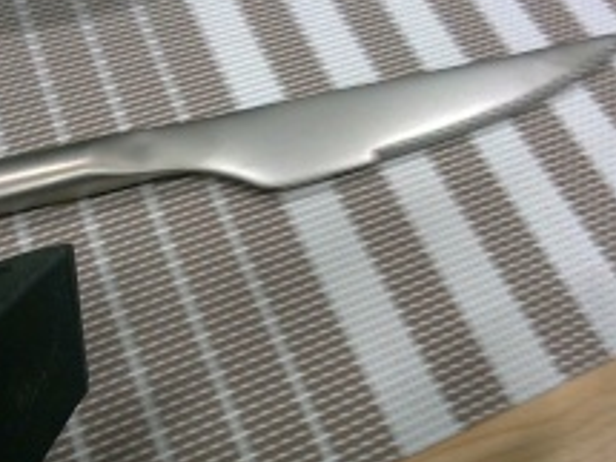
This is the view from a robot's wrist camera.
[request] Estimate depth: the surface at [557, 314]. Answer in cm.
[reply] 12.2 cm.
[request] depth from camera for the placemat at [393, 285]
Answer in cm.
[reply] 12.3 cm.
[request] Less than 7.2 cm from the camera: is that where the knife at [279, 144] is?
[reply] No.
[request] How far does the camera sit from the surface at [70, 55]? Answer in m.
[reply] 0.146 m.
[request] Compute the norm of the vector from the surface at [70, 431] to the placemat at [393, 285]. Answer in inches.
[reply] 2.6 in.
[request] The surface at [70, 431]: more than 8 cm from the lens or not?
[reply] Yes.
